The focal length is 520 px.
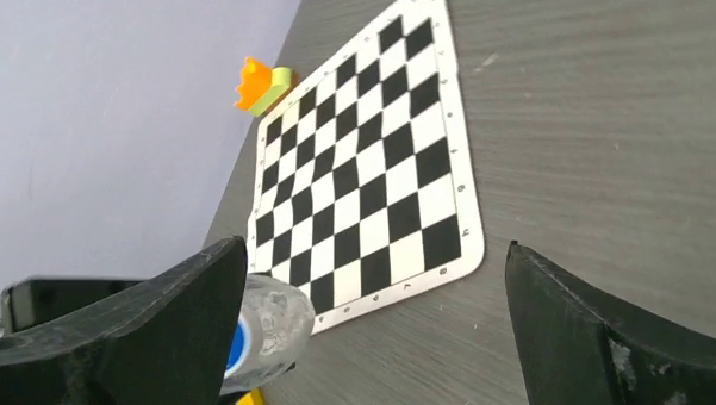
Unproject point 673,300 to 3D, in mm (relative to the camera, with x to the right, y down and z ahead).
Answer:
(163, 51, 256)

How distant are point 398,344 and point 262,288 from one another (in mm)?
178

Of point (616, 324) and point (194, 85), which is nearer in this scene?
point (616, 324)

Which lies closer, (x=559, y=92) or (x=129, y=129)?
(x=559, y=92)

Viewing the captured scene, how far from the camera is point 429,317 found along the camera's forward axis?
0.380 meters

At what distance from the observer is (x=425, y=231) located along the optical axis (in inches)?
16.13

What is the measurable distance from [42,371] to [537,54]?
1.264 feet

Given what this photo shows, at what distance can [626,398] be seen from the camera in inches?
3.00

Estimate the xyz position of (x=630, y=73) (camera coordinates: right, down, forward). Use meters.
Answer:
(0.173, -0.082, 0.316)

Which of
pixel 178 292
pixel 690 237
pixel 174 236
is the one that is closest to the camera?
pixel 178 292

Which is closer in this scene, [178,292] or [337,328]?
[178,292]

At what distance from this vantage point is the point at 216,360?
131 mm

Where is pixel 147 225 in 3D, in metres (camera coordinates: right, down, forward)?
(-0.312, 0.035, 0.779)

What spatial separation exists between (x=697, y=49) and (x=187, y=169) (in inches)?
27.03

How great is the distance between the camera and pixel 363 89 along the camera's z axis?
1.812 feet

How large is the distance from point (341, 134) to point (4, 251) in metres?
0.482

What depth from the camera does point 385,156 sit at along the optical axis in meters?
0.482

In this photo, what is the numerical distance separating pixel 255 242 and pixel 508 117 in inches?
13.96

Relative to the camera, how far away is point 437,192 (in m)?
0.415

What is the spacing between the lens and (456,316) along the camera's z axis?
1.183 ft

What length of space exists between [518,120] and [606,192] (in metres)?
0.095

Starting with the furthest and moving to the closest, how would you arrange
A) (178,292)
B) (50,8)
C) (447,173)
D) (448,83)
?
(50,8), (448,83), (447,173), (178,292)

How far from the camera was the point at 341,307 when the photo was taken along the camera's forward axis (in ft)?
1.507
